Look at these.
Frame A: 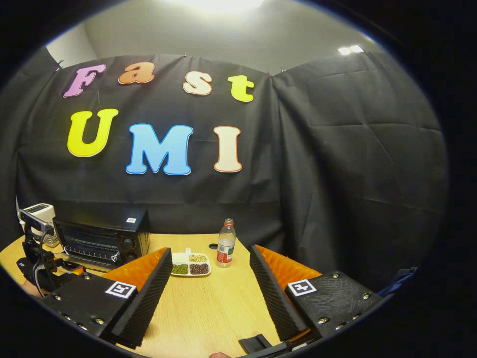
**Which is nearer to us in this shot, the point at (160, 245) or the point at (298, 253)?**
The point at (160, 245).

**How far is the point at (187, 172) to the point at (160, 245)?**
~422 mm.

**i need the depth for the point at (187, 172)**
~769 mm.

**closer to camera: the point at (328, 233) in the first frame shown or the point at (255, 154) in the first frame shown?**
The point at (328, 233) in the first frame shown.

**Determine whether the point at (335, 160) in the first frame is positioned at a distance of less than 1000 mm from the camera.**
Yes.

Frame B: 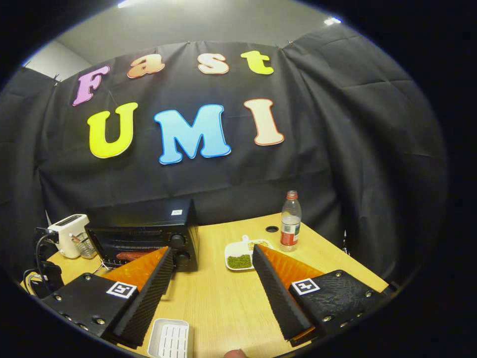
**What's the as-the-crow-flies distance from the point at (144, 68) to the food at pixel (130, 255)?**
~1064 mm.

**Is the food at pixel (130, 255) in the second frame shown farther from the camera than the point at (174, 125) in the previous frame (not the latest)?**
No.

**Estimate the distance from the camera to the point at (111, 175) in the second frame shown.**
~616 mm.

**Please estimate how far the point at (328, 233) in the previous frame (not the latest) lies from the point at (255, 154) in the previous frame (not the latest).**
~644 mm.

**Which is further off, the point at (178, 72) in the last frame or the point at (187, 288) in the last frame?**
The point at (178, 72) in the last frame.

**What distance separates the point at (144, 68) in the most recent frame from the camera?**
~596 mm.

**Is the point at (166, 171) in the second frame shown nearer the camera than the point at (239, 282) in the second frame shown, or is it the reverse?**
The point at (239, 282) in the second frame shown.

